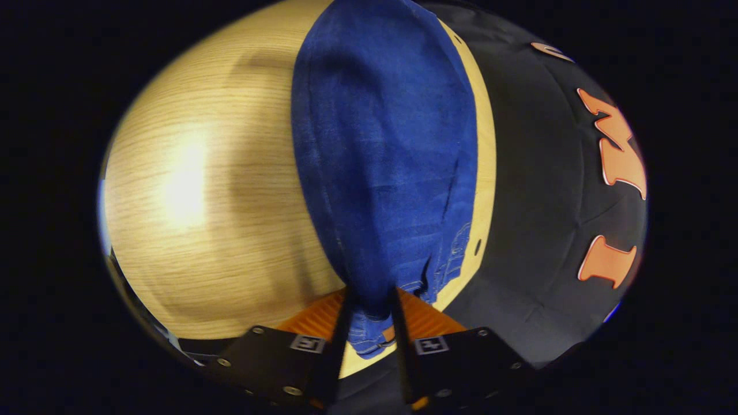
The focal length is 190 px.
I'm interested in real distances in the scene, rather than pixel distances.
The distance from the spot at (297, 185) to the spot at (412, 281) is 5.4 inches.
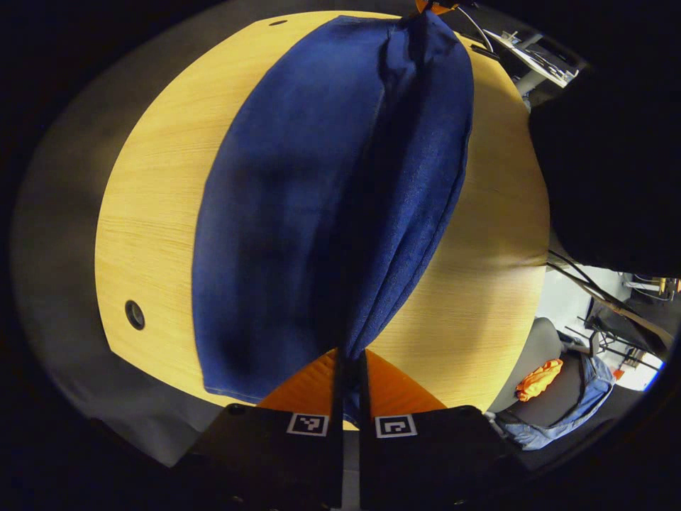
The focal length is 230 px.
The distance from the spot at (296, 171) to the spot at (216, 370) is 10.5 inches.
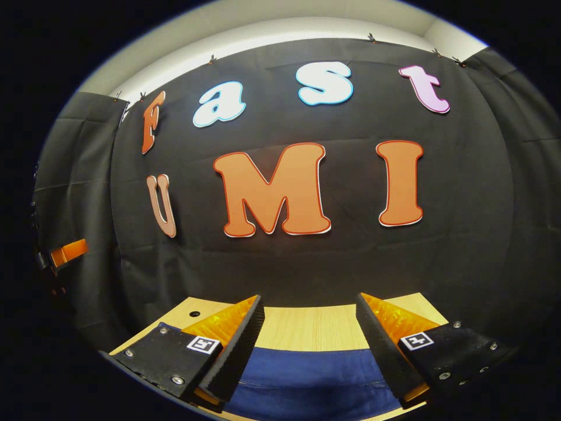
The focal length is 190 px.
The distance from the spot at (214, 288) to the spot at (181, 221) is 13.2 inches.
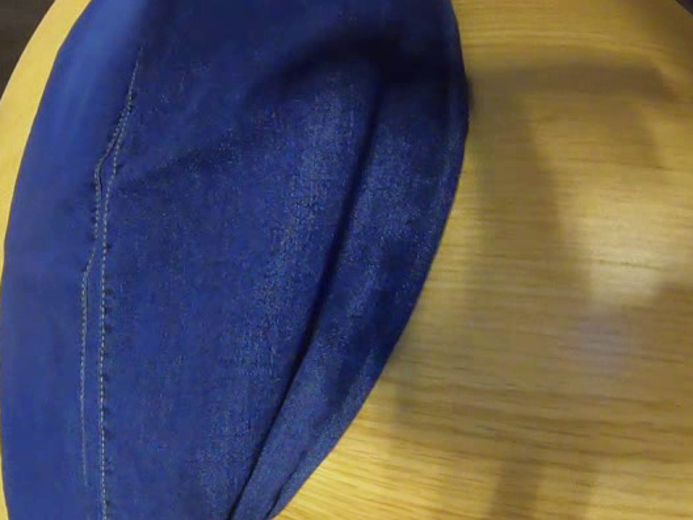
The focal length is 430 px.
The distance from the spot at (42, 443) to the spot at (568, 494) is 11.1 inches.
